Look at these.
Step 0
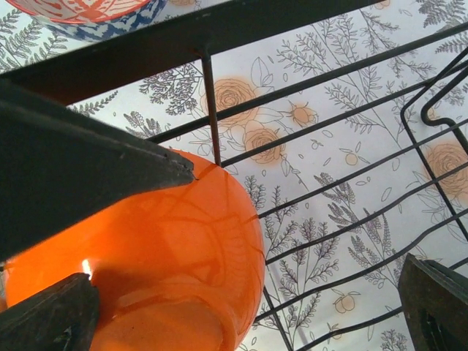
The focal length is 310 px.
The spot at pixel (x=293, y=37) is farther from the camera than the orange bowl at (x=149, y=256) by 15.0 cm.
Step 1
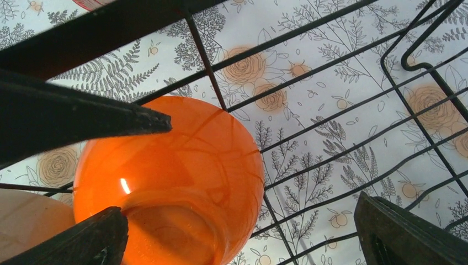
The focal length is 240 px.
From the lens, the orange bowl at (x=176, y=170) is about 10.3 cm away.
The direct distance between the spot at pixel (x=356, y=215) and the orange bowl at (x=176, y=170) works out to 7.7 cm.
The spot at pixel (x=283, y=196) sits 19.7 cm from the camera.
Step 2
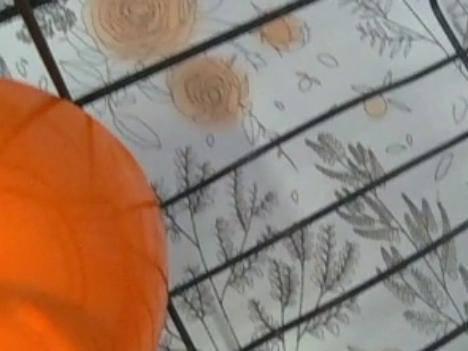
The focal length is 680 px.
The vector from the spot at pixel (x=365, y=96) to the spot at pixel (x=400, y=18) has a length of 3.8 cm.
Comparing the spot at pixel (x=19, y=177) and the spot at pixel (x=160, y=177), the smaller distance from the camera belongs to the spot at pixel (x=19, y=177).
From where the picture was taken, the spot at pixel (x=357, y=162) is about 25.6 cm away.
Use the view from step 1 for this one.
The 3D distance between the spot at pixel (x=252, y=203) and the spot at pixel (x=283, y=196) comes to 8.2 cm.
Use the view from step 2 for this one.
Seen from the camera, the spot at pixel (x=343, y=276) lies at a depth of 24.3 cm.
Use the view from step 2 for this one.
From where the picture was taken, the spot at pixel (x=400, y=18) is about 27.5 cm away.
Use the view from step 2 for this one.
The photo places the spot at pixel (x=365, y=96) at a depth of 26.4 cm.
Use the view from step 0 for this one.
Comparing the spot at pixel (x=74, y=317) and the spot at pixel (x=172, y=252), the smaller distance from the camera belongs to the spot at pixel (x=74, y=317).
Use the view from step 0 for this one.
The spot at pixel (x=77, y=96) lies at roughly 7.1 cm from the camera.
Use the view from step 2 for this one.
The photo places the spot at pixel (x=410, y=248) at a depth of 24.8 cm.
